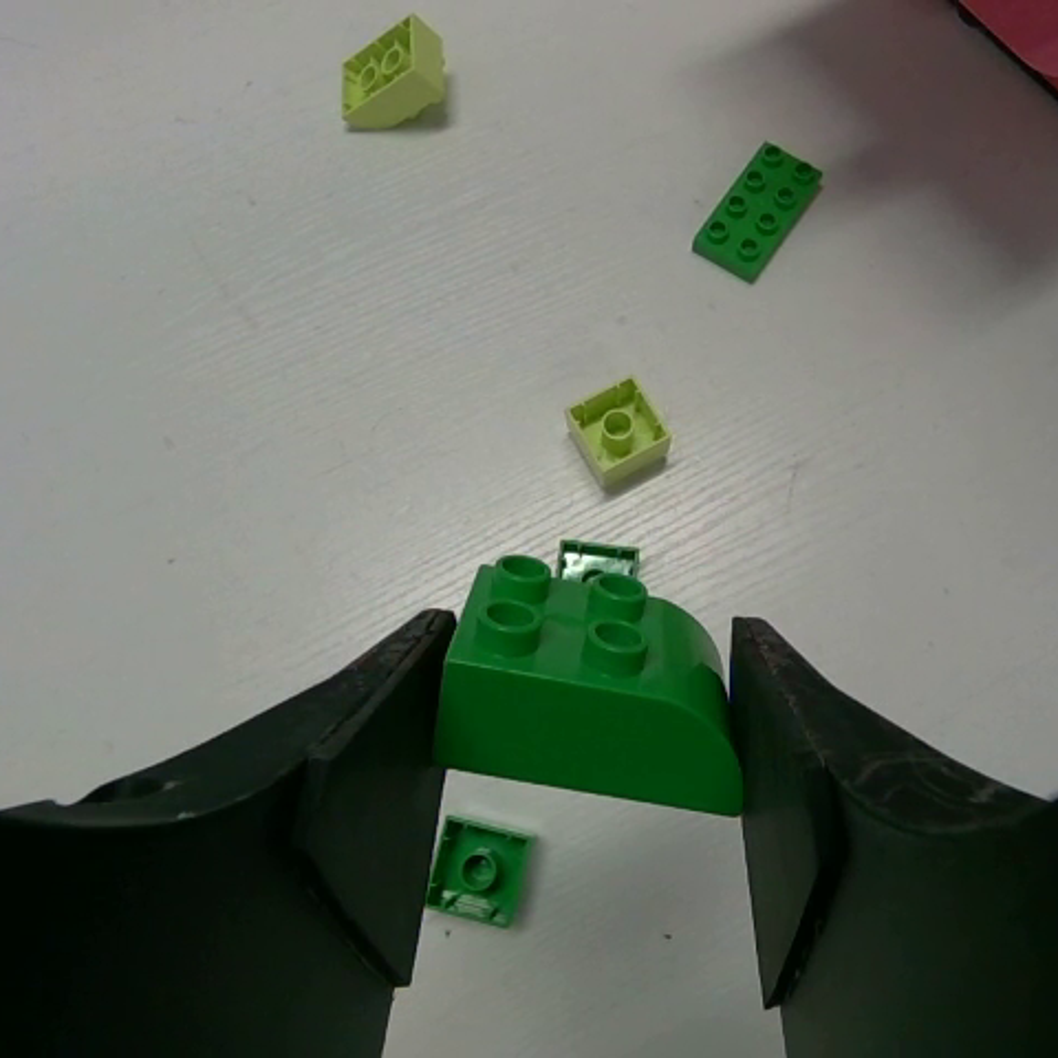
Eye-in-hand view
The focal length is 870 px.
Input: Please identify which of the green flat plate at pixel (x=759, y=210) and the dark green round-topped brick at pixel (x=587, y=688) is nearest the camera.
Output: the dark green round-topped brick
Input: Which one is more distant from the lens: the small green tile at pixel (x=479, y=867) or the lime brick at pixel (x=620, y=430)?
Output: the lime brick
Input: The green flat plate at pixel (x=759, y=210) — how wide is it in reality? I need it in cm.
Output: approximately 3.4 cm
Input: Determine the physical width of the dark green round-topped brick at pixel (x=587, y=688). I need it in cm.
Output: approximately 4.2 cm
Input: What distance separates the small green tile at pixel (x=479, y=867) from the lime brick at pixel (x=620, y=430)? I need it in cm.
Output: approximately 17.8 cm
